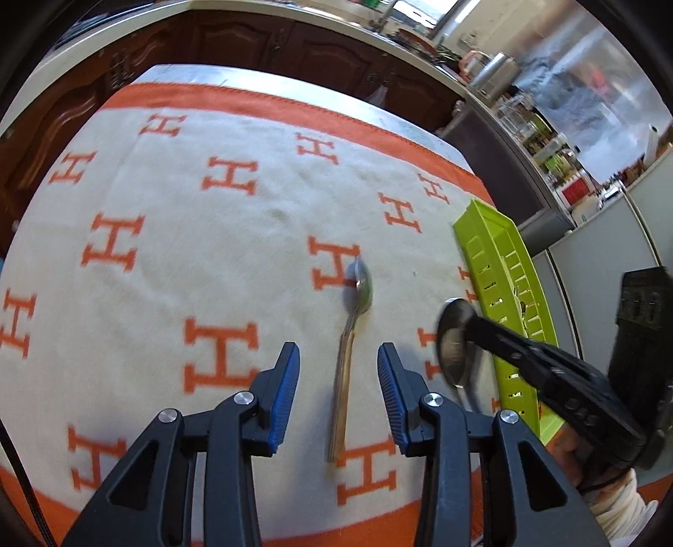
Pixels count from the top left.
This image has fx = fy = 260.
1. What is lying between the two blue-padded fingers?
A spoon with a tan handle
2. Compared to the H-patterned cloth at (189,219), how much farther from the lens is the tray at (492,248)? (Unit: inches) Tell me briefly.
It's 3.2 inches farther away.
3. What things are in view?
Spoons, a green slotted basket, a patterned cloth on a table, black gripper parts, part of a hand, wooden cabinets and a cluttered counter are in view.
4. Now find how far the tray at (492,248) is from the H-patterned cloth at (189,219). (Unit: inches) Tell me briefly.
Around 11.4 inches, point to point.
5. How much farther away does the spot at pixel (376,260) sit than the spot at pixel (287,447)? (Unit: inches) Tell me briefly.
3.6 inches behind.
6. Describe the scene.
A table in a kitchen is covered with a white cloth that has an orange border and orange H shapes. A spoon lies on the cloth between two black gripper fingers with blue pads, and another gripper reaches in from the right near a second spoon and a green basket. Dark wooden cabinets and a cluttered counter are in the background.
